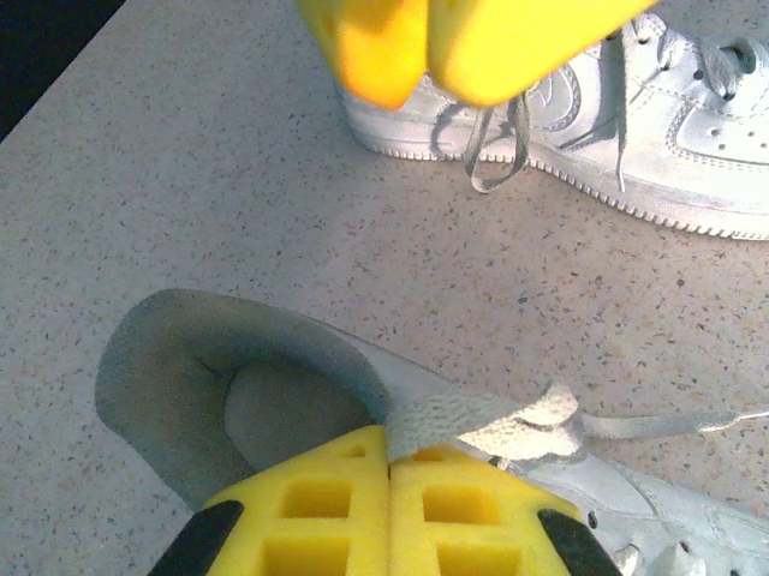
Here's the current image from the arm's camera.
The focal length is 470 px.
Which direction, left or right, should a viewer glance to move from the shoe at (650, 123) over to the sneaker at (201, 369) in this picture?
left
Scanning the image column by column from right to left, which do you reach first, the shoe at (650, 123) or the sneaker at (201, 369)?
the shoe
